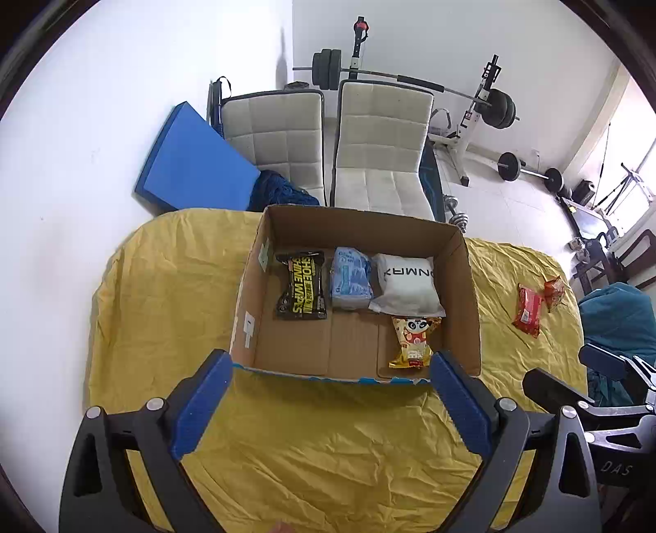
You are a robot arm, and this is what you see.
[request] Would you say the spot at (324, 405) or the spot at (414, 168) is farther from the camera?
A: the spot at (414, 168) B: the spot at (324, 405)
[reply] A: the spot at (414, 168)
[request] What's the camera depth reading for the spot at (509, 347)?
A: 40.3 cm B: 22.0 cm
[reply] A: 40.3 cm
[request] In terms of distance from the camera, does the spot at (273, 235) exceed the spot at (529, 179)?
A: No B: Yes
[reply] A: No
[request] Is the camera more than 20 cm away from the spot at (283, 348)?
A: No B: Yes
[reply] B: Yes
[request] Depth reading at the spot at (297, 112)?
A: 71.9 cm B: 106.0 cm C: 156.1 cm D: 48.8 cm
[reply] A: 71.9 cm
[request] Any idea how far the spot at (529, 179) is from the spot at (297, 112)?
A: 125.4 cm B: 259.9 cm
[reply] B: 259.9 cm
